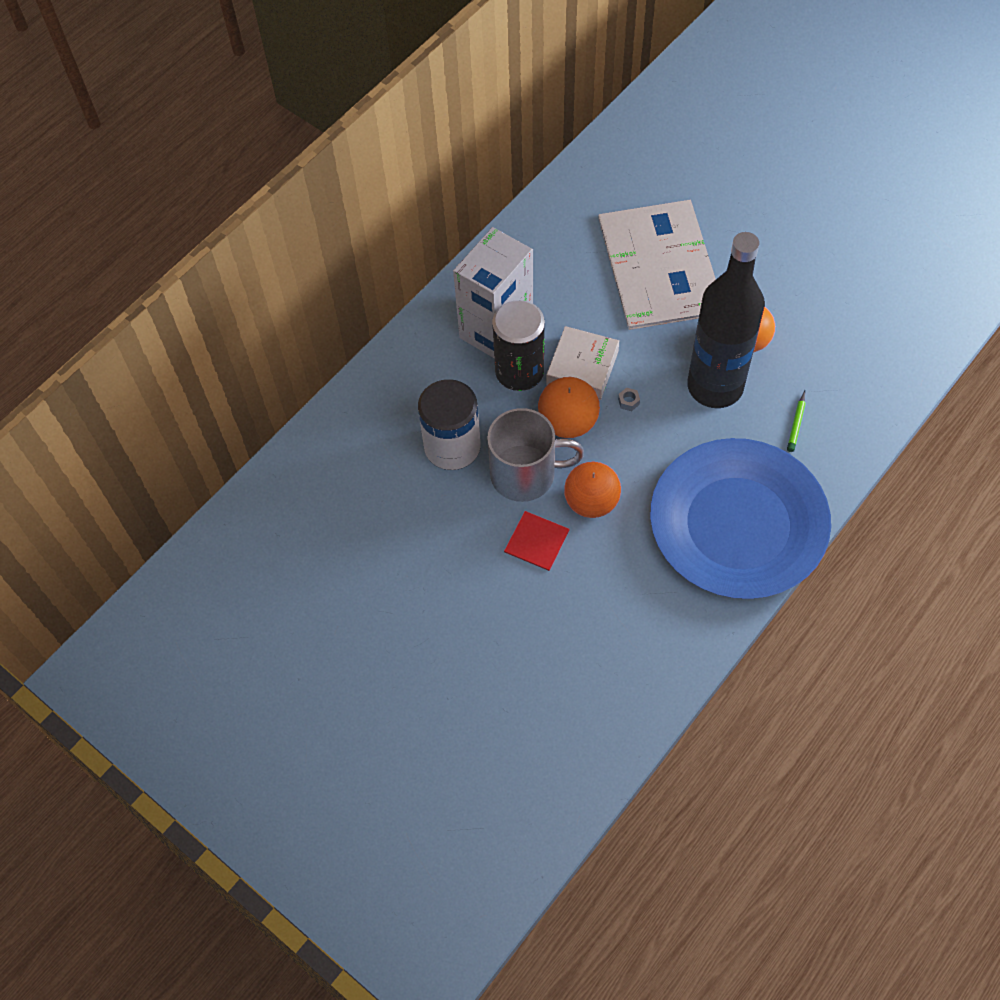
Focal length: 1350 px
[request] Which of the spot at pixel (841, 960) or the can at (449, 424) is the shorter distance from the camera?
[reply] the can at (449, 424)
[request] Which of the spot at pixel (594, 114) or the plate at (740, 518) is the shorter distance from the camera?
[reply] the plate at (740, 518)
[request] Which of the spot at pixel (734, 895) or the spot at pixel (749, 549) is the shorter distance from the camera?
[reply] the spot at pixel (749, 549)
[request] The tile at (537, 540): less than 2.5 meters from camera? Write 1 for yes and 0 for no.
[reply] 1
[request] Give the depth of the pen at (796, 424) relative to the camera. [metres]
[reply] 1.8 meters
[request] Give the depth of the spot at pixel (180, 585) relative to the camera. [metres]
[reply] 1.7 meters
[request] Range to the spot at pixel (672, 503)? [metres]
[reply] 1.7 meters
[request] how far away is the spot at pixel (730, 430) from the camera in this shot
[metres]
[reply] 1.8 meters
